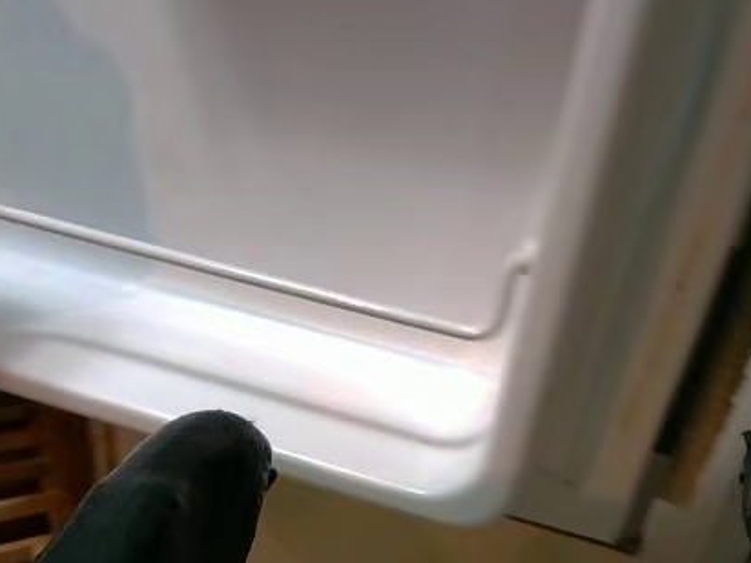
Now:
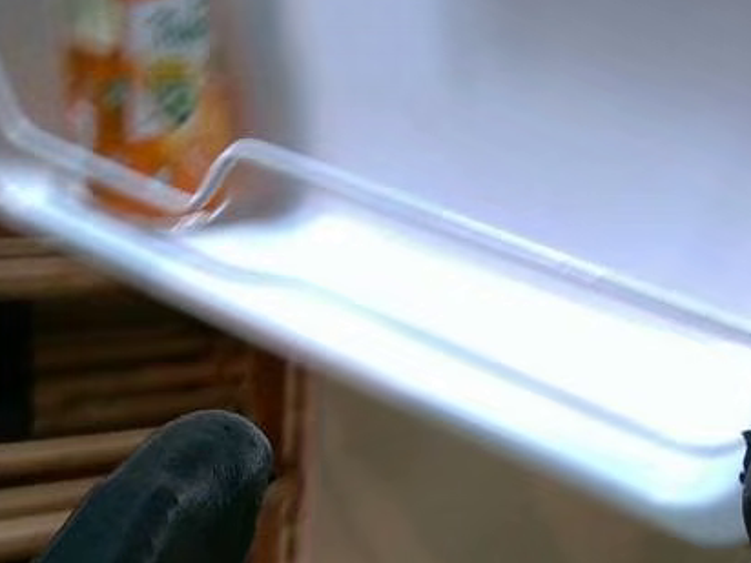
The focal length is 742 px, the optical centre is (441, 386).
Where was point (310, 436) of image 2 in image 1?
hidden
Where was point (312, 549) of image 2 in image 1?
out of view
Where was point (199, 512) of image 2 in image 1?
on the gripper
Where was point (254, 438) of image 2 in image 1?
on the gripper
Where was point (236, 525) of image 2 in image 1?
on the gripper
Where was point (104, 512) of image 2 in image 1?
on the gripper
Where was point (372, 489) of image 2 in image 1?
hidden
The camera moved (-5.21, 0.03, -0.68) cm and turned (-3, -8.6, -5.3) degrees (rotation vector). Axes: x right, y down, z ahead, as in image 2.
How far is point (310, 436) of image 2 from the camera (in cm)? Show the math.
Same point in image 1: hidden, so can't triangulate
Depth ≈ 48.4 cm
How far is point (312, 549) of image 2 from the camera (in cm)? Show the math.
Same point in image 1: out of view, so can't triangulate
Depth ≈ 54.6 cm
